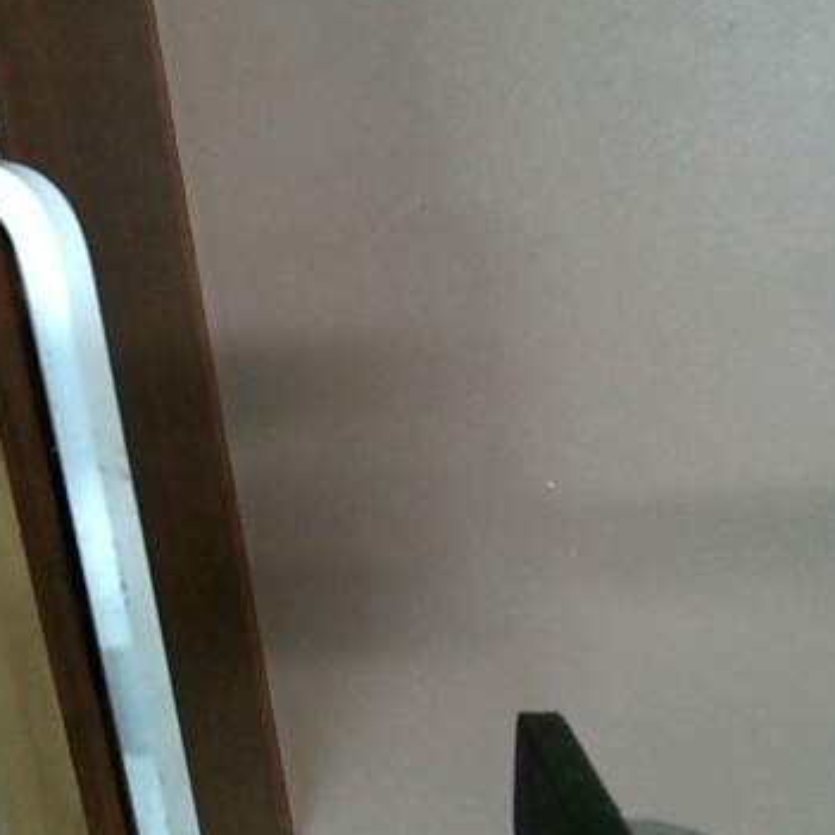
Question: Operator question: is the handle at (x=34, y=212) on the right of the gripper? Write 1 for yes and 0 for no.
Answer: 0

